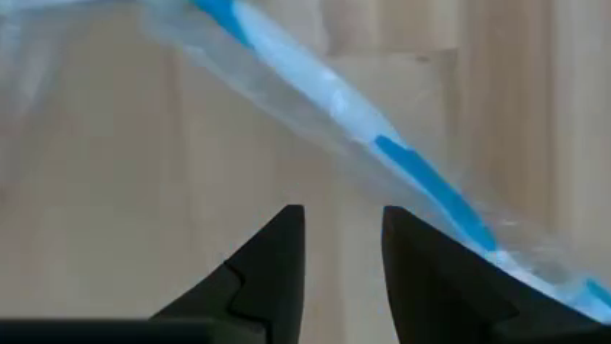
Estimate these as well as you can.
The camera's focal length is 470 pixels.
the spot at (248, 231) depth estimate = 0.143 m.
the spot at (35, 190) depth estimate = 0.127 m.
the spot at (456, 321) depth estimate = 0.066 m.
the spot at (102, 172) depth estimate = 0.130 m.
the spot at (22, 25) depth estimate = 0.118 m.
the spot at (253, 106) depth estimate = 0.136 m.
